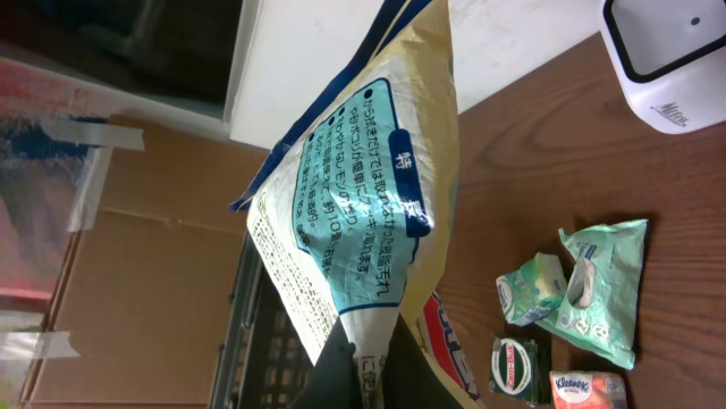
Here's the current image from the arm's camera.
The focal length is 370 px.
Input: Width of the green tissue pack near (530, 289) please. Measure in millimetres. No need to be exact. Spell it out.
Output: Seventy-two millimetres
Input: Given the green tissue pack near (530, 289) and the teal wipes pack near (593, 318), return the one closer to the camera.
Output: The teal wipes pack
